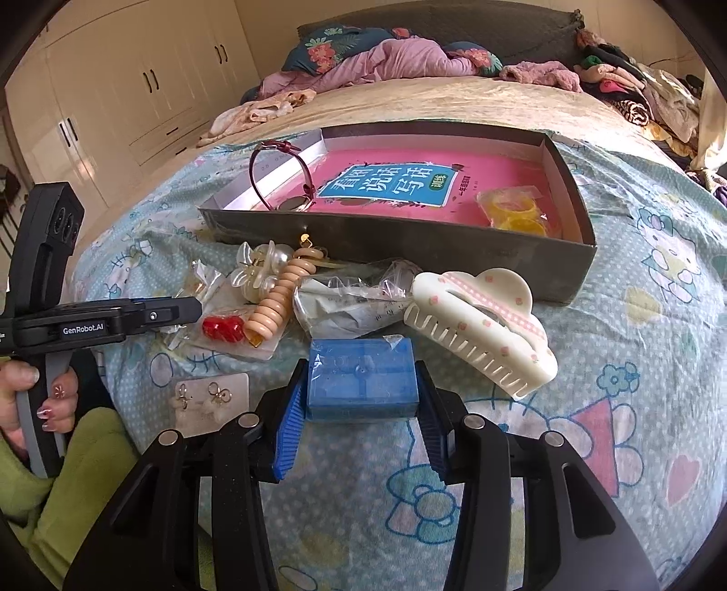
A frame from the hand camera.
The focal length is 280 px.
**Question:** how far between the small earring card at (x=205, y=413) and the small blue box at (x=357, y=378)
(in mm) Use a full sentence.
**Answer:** A straight line from the small earring card at (x=205, y=413) to the small blue box at (x=357, y=378) would be 91 mm long.

